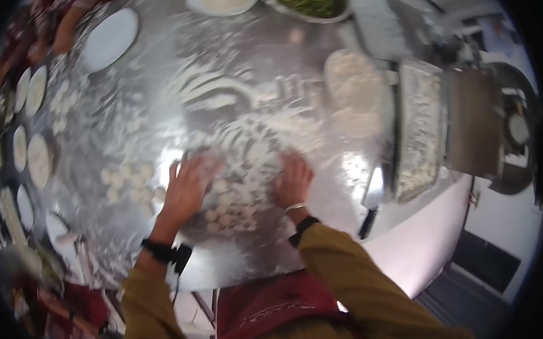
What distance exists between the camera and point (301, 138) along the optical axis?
45.5cm

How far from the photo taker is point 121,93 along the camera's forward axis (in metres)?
0.33

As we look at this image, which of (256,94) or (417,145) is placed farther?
(417,145)

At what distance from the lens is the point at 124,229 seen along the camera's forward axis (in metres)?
0.40

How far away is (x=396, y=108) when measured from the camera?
1.678ft

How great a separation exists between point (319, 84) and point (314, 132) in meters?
0.13

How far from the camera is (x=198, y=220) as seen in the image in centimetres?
43.2

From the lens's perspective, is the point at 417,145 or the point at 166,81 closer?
the point at 166,81

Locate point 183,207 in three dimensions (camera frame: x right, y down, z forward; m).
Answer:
(-0.172, 0.076, 0.336)

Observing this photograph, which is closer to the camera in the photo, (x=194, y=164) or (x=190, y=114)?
(x=194, y=164)

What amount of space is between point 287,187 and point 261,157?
0.301ft

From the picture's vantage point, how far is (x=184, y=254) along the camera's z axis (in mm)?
329

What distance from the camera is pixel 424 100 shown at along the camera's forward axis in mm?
505

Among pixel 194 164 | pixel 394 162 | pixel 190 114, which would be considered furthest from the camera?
pixel 394 162

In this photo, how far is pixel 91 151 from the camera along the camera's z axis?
1.109ft

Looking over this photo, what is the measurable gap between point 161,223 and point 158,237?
0.096 feet

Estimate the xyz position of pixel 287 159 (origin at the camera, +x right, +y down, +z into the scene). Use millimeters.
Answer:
(36, -23, 436)

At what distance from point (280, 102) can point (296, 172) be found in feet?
0.56

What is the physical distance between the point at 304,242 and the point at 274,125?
0.27 m

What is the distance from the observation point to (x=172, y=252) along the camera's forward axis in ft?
1.03

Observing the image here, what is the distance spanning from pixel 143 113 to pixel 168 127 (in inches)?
3.20

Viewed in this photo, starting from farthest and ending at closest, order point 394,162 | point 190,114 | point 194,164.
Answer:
point 394,162
point 190,114
point 194,164

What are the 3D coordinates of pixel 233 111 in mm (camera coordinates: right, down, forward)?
(-86, -131, 410)
